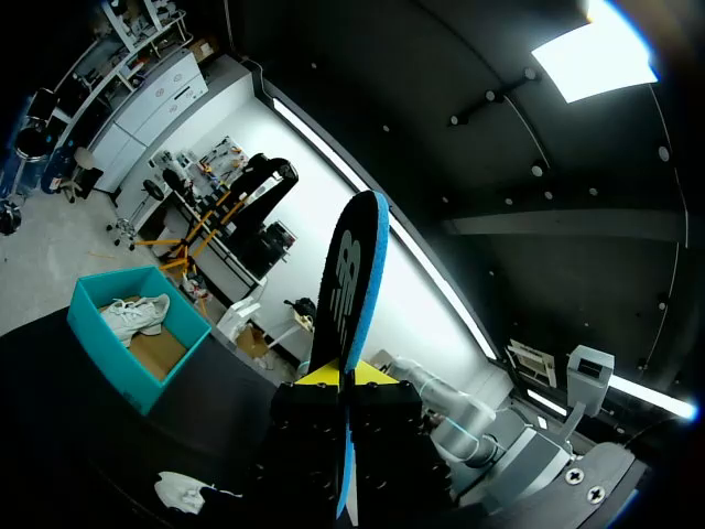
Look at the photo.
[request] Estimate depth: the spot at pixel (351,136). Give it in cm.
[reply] 277.6 centimeters.
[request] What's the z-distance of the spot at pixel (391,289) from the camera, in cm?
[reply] About 350.3 centimeters from the camera.
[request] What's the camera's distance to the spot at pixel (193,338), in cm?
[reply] It's 62.1 centimeters away.
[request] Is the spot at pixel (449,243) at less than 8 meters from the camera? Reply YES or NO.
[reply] YES.
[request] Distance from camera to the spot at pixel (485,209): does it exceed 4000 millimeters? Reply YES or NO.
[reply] NO.
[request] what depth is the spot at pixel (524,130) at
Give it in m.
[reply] 1.277 meters, roughly.
